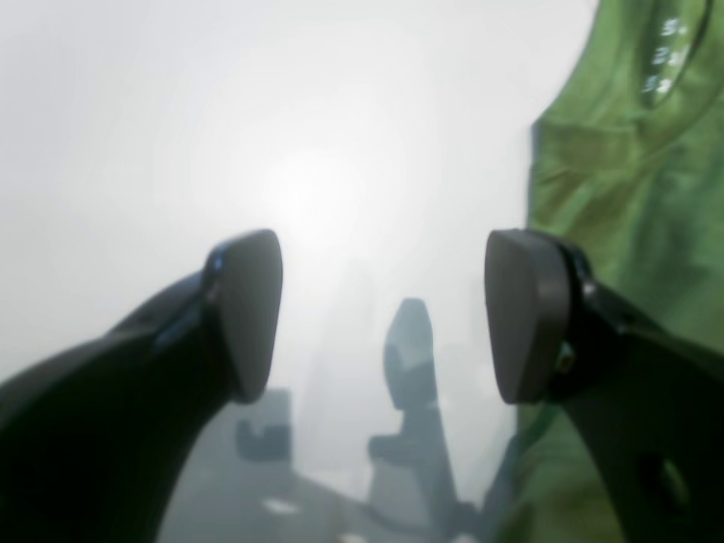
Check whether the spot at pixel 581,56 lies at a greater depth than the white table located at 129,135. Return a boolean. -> true
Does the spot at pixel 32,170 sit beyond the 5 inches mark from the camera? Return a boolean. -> true
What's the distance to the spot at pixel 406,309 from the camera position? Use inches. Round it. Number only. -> 8
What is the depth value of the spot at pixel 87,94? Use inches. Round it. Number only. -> 7
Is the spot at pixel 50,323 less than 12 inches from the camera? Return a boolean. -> true
